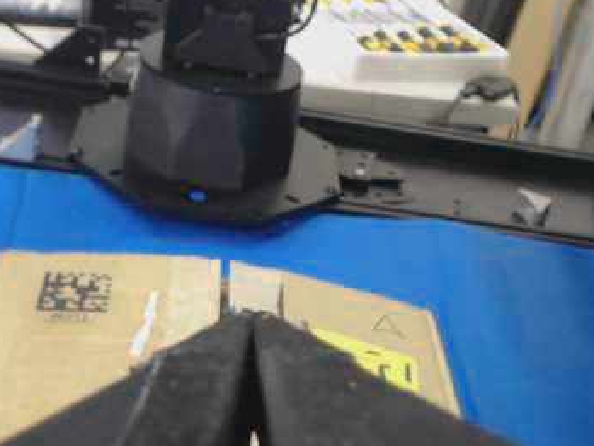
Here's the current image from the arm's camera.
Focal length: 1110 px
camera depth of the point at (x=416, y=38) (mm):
1308
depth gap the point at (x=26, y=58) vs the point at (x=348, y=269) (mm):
295
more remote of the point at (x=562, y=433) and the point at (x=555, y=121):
point at (x=555, y=121)
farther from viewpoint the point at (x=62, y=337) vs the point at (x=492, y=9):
point at (x=492, y=9)
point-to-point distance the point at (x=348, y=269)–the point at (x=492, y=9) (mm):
1680
